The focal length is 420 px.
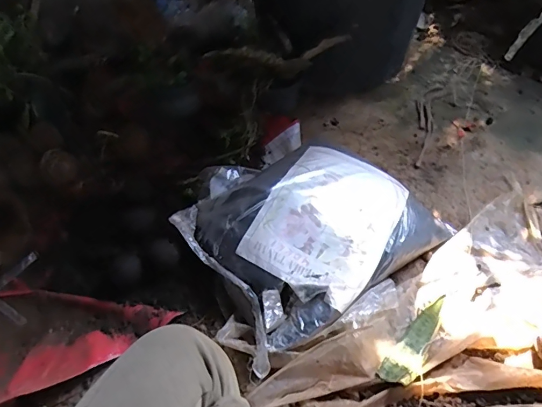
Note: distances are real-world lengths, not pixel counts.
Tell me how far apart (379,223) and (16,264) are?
632mm

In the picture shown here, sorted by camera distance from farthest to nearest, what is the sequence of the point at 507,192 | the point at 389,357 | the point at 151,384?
1. the point at 507,192
2. the point at 389,357
3. the point at 151,384

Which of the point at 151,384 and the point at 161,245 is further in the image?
the point at 161,245

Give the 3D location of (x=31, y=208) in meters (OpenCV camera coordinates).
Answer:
(-0.465, 0.009, 0.818)

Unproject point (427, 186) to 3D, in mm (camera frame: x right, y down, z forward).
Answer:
(316, -34, 848)

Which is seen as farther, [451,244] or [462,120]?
[462,120]

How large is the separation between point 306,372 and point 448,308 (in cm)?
25.5

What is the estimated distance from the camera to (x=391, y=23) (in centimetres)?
90.4

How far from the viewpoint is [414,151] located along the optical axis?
909 mm

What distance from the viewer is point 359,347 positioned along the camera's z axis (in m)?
0.607

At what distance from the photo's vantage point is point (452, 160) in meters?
0.885

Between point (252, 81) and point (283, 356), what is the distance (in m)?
0.582

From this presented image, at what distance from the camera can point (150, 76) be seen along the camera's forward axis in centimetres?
96.3

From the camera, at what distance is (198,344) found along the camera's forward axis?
466 mm

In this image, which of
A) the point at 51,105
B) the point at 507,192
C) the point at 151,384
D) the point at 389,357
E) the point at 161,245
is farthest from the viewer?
the point at 51,105

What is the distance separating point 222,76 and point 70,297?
55.7 centimetres

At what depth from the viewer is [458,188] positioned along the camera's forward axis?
2.746 feet

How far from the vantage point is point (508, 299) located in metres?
0.686

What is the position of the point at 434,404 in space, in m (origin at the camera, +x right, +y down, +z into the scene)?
(0.227, 0.280, 0.586)

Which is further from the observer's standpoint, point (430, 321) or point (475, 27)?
point (475, 27)

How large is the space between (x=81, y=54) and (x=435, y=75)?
33.44 inches

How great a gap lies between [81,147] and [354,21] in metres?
0.634

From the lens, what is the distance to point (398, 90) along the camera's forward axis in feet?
3.403
